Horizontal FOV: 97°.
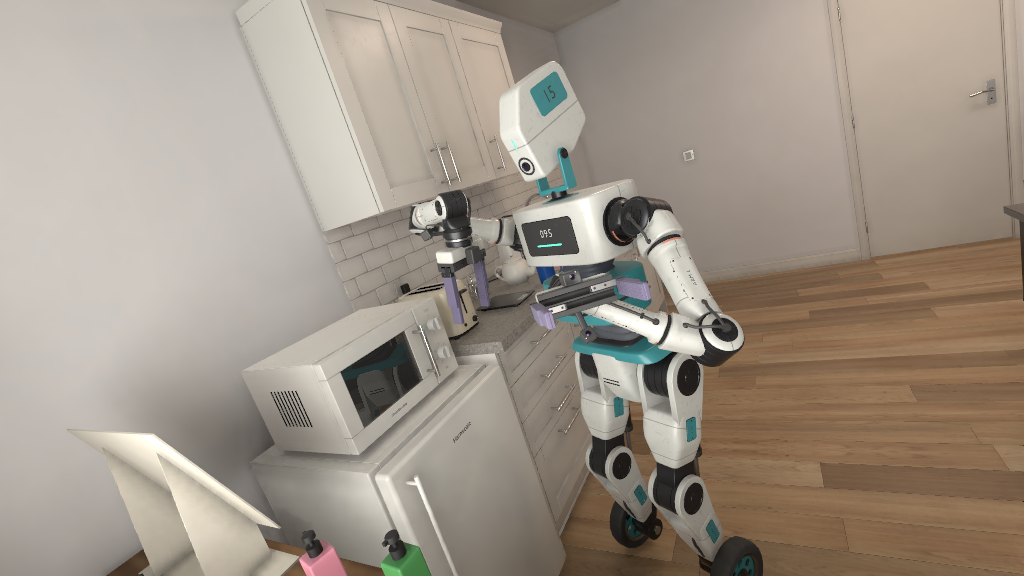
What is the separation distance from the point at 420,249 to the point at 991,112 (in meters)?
3.793

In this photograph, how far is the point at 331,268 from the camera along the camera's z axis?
1708 mm

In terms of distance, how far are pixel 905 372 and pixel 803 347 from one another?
0.509 meters

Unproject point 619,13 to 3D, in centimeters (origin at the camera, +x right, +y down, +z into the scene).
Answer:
(88.6, -226.4, 373.4)

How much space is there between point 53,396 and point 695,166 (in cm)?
406.3

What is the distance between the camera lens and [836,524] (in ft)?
4.966

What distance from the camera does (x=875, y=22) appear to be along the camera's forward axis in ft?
10.068

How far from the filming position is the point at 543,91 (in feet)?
3.642

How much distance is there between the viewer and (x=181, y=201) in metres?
1.310

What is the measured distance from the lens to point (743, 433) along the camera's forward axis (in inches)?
81.64

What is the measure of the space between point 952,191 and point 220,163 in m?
4.390

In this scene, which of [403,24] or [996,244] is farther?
[996,244]

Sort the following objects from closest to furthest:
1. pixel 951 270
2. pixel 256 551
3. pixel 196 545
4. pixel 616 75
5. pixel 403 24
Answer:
pixel 196 545
pixel 256 551
pixel 403 24
pixel 951 270
pixel 616 75

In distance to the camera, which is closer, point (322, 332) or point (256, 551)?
point (256, 551)

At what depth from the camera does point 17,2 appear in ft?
3.529

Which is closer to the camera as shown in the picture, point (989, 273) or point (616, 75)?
point (989, 273)

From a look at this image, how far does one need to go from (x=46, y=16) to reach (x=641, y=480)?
208.8 centimetres

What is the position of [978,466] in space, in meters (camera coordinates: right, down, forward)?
(1.605, 0.614, 1.558)

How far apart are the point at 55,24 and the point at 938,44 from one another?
175.00 inches

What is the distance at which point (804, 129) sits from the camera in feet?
11.290

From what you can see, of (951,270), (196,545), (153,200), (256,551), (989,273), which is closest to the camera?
(196,545)

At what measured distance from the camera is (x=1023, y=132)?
115.37 inches

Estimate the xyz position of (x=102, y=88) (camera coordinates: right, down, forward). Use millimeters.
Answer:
(-1077, -525, 1191)
